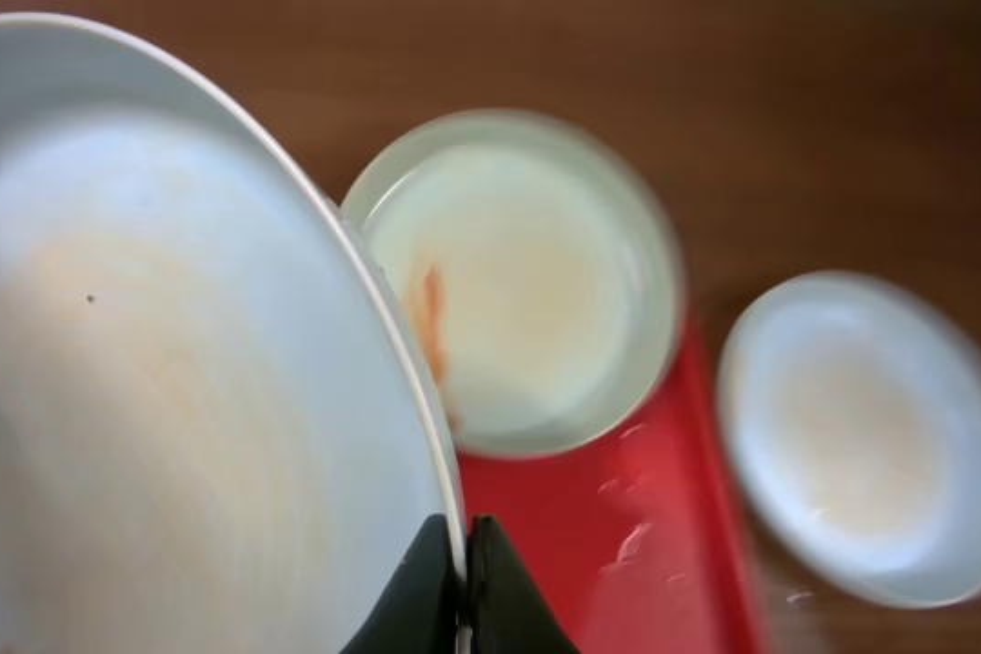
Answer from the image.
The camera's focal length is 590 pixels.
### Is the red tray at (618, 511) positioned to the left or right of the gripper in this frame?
right

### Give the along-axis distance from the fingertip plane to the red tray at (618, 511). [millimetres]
160 mm

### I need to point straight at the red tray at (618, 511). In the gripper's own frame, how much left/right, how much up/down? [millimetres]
right: 78 mm, down: 138 mm

